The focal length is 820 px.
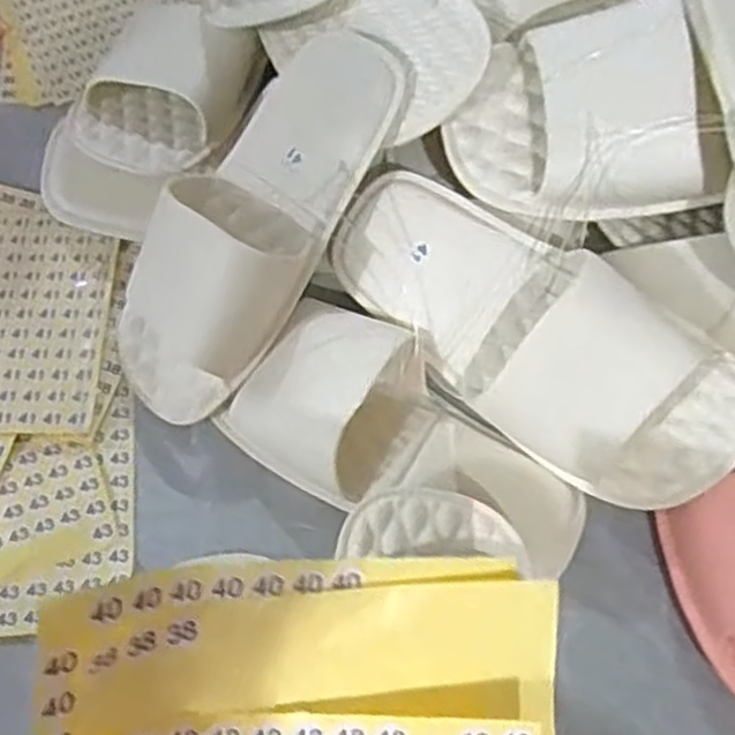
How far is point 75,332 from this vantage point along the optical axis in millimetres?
474

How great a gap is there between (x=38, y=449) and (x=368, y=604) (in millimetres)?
246

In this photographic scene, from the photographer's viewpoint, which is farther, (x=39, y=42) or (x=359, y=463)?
(x=39, y=42)

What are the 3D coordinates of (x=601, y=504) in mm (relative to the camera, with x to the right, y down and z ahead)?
(123, 73, 446)

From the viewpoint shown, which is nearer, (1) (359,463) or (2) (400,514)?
(2) (400,514)

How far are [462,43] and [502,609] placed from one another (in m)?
0.292

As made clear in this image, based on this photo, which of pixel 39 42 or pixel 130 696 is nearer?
pixel 130 696

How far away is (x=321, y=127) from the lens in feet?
1.456

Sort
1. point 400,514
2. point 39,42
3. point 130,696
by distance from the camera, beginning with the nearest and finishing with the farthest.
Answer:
point 130,696, point 400,514, point 39,42

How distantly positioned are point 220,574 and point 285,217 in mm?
238

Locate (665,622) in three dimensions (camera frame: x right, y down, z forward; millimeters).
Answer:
(151, 130, 427)

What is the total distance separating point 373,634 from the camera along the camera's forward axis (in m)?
0.283

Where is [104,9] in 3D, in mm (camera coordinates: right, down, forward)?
(-196, -266, 610)

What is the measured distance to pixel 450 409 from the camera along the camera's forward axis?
46.8 centimetres

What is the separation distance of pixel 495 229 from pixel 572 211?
0.039 metres

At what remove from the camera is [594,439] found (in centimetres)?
41.6

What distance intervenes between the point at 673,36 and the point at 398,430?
23.7cm

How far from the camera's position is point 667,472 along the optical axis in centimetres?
42.2

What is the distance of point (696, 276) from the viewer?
17.51 inches

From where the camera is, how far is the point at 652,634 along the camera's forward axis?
1.396 feet

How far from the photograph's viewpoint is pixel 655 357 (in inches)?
15.83

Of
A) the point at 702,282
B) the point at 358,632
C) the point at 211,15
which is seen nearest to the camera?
the point at 358,632

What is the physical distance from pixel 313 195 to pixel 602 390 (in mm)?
179
